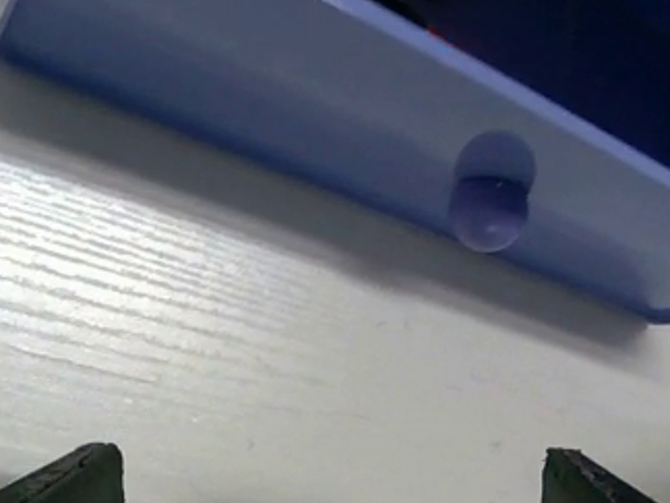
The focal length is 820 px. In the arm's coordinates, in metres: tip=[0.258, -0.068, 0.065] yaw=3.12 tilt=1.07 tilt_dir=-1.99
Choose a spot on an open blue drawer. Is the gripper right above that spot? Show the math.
Open blue drawer: pixel (290, 67)
Spot straight below the gripper: (200, 455)
Gap right in the image ≈ -0.007 m, ignoring height (the point only appears right of the landing spot because of the viewpoint)
Gap up in the image ≈ 0.075 m
Image right, in the arm's axes = (cos(yaw), sin(yaw)) = (cos(3.12), sin(3.12)) = (-1.000, 0.022)
Image up, in the arm's axes = (-sin(yaw), cos(yaw)) = (-0.022, -1.000)
Move = gap right * image right + gap up * image up = -0.007 * (-1.000, 0.022) + 0.075 * (-0.022, -1.000) = (0.005, -0.075) m
Target = tip + move = (0.258, -0.068) + (0.005, -0.075) = (0.263, -0.143) m
Length of the move = sqrt(0.005^2 + (-0.075)^2) = 0.075 m
Lined up (within 0.02 m)? 0.075 >= 0.02, so no
